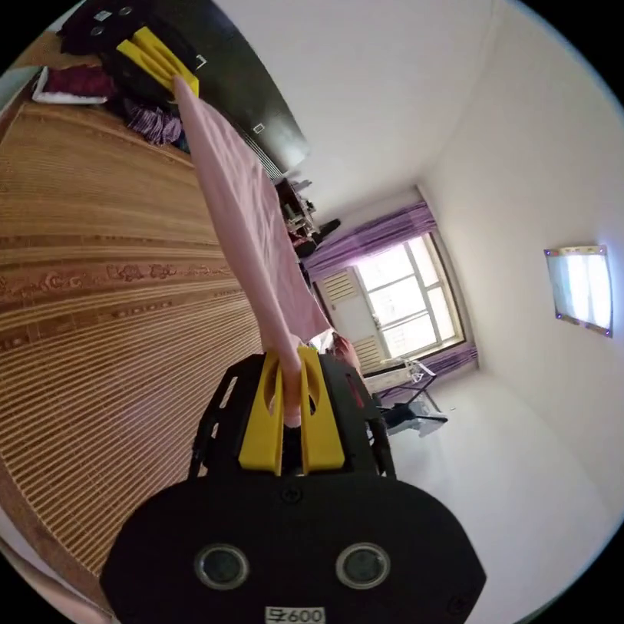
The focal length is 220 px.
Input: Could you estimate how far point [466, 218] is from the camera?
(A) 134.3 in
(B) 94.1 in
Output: (A)
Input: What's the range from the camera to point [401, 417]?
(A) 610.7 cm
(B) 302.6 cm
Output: (B)
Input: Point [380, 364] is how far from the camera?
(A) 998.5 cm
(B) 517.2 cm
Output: (B)
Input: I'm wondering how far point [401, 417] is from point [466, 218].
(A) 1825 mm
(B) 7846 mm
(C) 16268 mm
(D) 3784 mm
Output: (D)
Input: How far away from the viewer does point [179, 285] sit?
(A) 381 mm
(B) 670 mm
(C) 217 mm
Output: (B)
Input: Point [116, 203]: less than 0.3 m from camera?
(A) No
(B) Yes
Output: (A)
